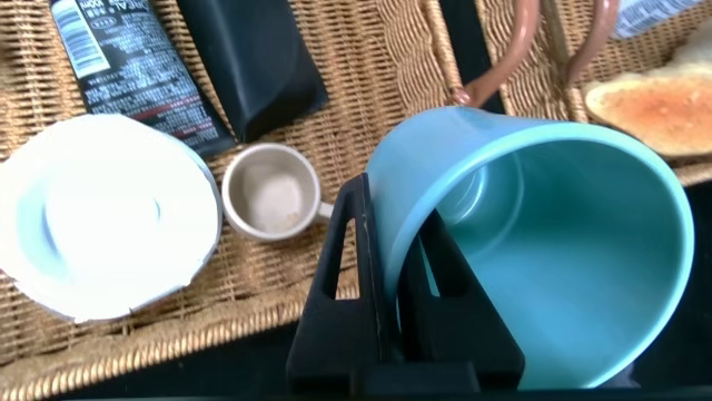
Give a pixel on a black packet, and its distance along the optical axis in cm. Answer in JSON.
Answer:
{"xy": [132, 67], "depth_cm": 20.2}

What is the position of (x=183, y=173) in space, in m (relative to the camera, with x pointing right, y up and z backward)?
(-0.089, 0.014, -0.191)

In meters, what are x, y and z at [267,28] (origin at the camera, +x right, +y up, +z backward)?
(-0.051, 0.106, -0.222)

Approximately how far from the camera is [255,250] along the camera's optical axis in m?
0.236

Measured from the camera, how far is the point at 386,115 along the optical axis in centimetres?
27.8

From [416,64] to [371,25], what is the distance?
62 millimetres

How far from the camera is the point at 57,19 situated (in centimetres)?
19.0

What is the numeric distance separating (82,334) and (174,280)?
2.75 inches

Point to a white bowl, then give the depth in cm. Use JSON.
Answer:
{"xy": [106, 217], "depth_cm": 19.2}

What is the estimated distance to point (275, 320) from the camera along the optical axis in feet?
0.582

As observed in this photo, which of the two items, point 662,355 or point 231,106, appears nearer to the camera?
point 231,106

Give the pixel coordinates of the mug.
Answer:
[556, 245]

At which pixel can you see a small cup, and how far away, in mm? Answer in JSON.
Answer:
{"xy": [267, 192], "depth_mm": 233}

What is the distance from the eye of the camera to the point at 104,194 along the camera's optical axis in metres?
0.191

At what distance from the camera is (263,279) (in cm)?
23.4

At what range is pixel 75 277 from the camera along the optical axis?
185 mm

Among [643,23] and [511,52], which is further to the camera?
[643,23]

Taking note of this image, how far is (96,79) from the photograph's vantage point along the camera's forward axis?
0.651ft

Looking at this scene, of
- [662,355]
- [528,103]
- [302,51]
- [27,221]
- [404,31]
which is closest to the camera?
[27,221]

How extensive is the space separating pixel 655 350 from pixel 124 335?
42.6 centimetres

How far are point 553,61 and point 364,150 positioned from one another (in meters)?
0.152
